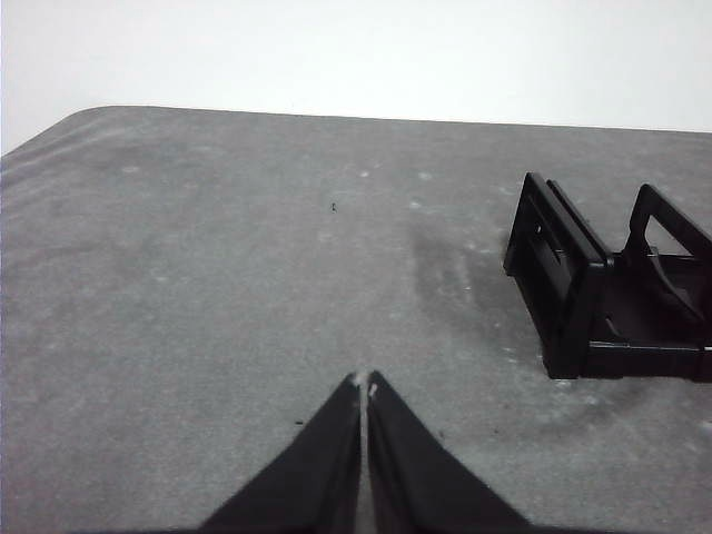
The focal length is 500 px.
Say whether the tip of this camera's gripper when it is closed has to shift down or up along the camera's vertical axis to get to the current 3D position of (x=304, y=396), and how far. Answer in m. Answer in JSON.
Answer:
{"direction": "down", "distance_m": 0.040}

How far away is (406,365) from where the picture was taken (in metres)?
0.295

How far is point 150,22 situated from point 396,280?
1.675 feet

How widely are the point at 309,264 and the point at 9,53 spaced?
1.897 feet

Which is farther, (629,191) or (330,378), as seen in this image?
(629,191)

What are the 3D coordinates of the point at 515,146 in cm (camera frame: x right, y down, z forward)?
(18.7, -15.1, 62.9)

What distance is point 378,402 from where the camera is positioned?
0.105 meters

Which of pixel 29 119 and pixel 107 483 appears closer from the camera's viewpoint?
pixel 107 483

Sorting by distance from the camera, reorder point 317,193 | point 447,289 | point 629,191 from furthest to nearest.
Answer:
point 629,191, point 317,193, point 447,289

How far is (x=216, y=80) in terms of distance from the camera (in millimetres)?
677

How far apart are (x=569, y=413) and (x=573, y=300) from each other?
0.060 metres

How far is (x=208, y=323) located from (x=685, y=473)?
0.889ft

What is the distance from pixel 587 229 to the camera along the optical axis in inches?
10.98

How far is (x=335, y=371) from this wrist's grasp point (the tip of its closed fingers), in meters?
0.169

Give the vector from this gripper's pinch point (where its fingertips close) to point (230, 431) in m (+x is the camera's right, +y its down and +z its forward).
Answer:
(-0.067, 0.051, 0.128)

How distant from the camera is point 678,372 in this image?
295 mm

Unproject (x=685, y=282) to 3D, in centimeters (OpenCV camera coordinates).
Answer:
(19.9, 0.9, 31.4)

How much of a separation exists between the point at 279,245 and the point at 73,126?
0.385 m

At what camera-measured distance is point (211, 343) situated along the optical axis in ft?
0.993

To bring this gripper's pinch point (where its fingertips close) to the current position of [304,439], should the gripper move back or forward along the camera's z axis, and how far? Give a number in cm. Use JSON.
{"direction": "back", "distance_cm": 3.3}

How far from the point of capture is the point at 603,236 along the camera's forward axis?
443 mm

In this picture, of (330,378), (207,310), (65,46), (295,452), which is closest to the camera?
(295,452)

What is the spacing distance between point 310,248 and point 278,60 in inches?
14.69

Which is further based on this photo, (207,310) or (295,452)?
(207,310)

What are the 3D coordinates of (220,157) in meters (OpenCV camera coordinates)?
(-0.157, -0.121, 0.553)

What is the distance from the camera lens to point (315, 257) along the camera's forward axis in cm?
38.9

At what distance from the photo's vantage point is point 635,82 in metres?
0.672
